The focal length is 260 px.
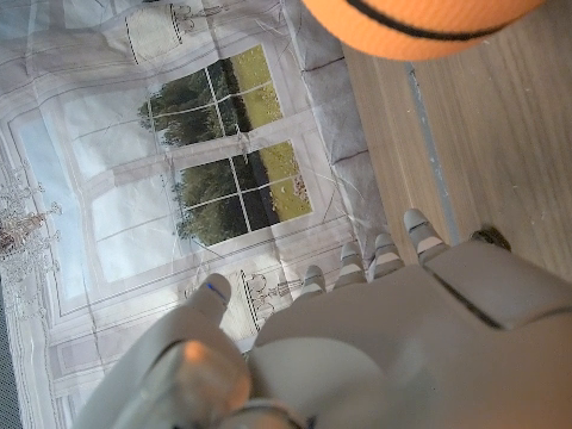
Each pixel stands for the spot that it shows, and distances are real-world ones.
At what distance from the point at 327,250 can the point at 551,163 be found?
1.277 ft

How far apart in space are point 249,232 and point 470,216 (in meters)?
0.369

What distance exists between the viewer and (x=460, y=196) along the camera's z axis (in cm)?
22.0

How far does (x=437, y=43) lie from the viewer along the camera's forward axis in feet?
0.264

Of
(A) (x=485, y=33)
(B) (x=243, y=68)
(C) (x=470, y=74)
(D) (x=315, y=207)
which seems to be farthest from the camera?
(B) (x=243, y=68)

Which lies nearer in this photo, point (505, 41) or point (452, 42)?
point (452, 42)

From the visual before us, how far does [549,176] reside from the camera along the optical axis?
0.130 metres

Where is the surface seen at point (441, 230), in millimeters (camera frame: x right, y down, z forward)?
(169, 16, 274)

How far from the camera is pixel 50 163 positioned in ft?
1.914

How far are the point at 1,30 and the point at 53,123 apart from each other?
0.249m

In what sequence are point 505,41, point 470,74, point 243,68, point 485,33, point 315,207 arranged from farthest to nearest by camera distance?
point 243,68 > point 315,207 > point 470,74 > point 505,41 > point 485,33

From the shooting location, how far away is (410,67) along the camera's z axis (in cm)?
25.8

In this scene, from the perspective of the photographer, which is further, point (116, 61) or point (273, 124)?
point (116, 61)

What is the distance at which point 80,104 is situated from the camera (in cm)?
57.0

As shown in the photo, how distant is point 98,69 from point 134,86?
0.281 ft

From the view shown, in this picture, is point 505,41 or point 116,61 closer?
point 505,41

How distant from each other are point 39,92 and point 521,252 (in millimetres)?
823

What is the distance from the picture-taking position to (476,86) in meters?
0.169

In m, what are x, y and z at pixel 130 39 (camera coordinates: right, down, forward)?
(-0.338, -0.352, 0.621)

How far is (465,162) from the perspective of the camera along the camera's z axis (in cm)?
20.1

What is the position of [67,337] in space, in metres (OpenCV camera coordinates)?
(-0.436, 0.228, 0.563)

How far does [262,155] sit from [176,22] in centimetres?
33.6

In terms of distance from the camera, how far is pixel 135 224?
0.517 metres
